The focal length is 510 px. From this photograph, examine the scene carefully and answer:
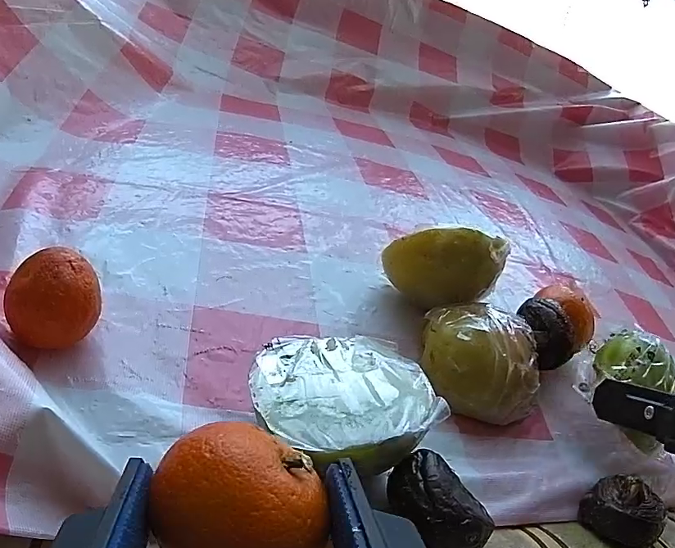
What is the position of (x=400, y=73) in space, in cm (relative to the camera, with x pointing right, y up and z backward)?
(8.8, 25.9, -61.5)

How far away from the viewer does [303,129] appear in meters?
0.45

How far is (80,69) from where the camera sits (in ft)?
1.11

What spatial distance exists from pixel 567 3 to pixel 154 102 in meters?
0.71

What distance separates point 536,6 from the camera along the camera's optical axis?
71.5cm

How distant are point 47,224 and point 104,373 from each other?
0.353 feet

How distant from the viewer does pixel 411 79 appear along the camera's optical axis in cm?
61.8

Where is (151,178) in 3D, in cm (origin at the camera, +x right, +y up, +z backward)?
(-11.3, 6.2, -29.6)

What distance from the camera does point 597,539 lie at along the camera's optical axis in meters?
0.17

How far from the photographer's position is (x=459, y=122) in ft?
2.10

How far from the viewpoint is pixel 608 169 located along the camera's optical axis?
641 mm

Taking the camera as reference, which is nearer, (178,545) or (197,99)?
(178,545)

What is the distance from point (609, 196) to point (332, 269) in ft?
1.83

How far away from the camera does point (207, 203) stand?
288 mm

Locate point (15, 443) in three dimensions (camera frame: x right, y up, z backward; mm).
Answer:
(-88, -45, -113)

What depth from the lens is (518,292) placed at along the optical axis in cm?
32.2

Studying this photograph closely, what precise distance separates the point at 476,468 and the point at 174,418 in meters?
0.12

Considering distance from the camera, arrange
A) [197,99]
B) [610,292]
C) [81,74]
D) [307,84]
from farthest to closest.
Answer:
[307,84]
[197,99]
[610,292]
[81,74]

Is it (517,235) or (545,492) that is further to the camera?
(517,235)

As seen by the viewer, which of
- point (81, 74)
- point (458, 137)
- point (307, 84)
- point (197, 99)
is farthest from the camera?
point (458, 137)

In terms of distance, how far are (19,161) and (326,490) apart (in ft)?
0.91

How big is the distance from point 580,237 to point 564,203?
0.346 feet
